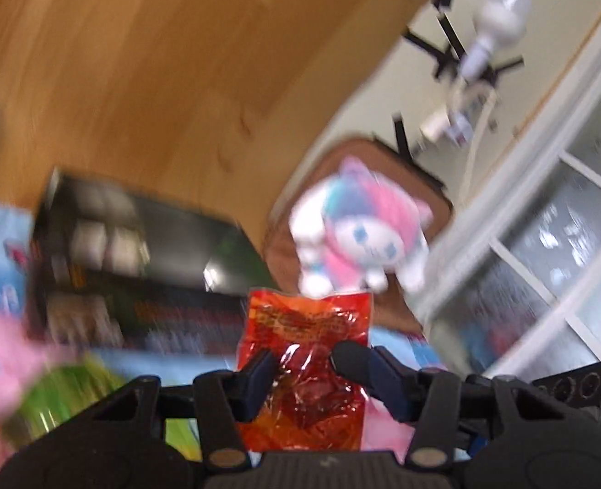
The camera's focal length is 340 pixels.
I'm wondering how far the wooden headboard located at (181, 76) is from the pink plush located at (365, 240). (Unit: millimetres) Roughly is fine. Write numbers in words.
Answer:
Three hundred three millimetres.
I'd like the distance from the camera to the wooden headboard located at (181, 76). (Unit: millimetres) Roughly is fine. Write numbers in words.
Answer:
Three hundred thirty-seven millimetres.
i need the depth for the black printed box located at (127, 282)
(Unit: millimetres) Roughly is fine. Write numbers in words.
Answer:
One hundred ninety-six millimetres.
How far are the spot at pixel (511, 25) and the black printed box located at (127, 282) from each other (millimetres)? Roughly is fine. Write numbers in words.
Answer:
Five hundred three millimetres.
Who is nearer to the camera, the spot at pixel (228, 118) or the spot at pixel (132, 295)?
Answer:
The spot at pixel (132, 295).
The pink plush located at (365, 240) is how far from the camera (millimetres)? Roughly is fine. Write numbers in words.
Answer:
Four hundred thirty millimetres.
